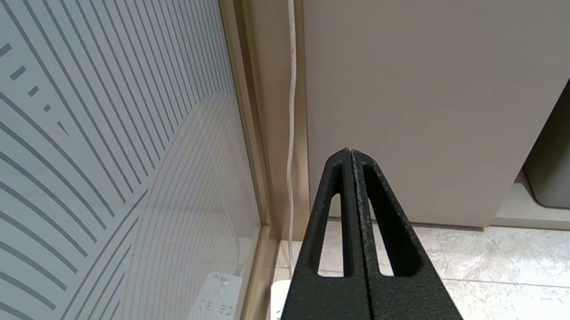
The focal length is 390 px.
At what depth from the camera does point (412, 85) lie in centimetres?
61.0

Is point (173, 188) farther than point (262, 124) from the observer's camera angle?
No

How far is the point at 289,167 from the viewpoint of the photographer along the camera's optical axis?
0.649 m

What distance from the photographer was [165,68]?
1.117 feet

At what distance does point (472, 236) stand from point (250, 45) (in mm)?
657

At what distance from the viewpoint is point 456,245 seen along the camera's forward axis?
83.5cm

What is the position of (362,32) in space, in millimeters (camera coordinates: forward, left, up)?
(562, -112, 185)

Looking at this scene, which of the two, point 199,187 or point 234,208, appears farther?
point 234,208

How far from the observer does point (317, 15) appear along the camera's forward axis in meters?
0.553

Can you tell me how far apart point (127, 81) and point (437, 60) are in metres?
0.455

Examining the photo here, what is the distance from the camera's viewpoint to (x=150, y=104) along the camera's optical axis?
1.052 feet

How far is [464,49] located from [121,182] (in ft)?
1.627

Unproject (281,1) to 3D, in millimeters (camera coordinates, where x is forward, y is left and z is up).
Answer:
(497, 4, 199)

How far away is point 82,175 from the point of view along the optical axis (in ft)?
0.799

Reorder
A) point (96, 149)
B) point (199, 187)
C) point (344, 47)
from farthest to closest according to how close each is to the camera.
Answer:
point (344, 47) → point (199, 187) → point (96, 149)

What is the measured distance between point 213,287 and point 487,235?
2.151ft

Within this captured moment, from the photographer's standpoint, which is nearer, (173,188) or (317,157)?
(173,188)

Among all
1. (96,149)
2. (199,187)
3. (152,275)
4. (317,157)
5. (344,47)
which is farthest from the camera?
(317,157)

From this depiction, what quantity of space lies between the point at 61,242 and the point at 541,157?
92.1cm

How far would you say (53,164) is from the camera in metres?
0.219

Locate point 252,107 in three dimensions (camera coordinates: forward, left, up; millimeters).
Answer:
(580, 47, 77)

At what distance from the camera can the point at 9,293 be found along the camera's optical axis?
0.193 metres

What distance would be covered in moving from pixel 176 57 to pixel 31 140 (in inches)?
7.15
